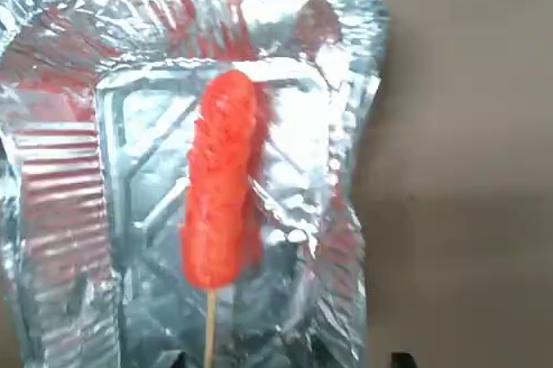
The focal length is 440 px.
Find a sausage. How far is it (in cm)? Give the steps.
Position in the image: (219, 178)
Opposite edges: (209, 290), (229, 71)
Size in pixels = √((229 - 209)² + (290 - 71)²) = 220 px
Actual size ≈ 9.8 cm
Depth = focal length × actual size / size in pixels = 440 × 9.8 / 220 = 19.6 cm
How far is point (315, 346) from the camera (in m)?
0.211
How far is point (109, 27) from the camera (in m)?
0.174
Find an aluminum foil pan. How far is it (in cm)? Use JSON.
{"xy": [58, 208], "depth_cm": 19.0}
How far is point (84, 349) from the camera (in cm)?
20.4
